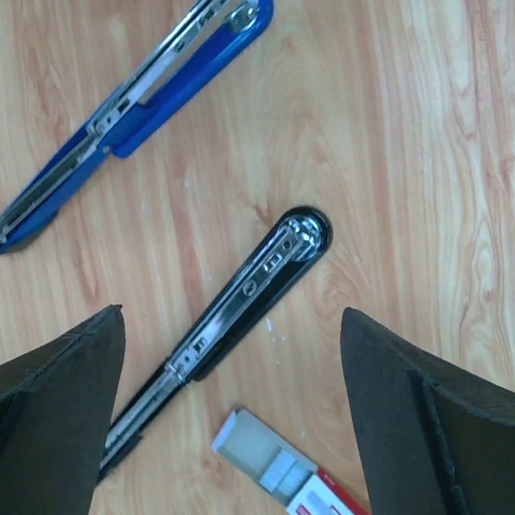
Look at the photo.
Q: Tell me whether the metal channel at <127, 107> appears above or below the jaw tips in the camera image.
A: above
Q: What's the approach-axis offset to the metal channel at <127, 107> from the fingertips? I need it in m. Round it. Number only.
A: 0.19
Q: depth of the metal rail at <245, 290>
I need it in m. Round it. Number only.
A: 0.29
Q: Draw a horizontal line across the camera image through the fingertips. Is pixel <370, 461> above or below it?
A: below
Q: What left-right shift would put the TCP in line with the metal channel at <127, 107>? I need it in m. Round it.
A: left by 0.07
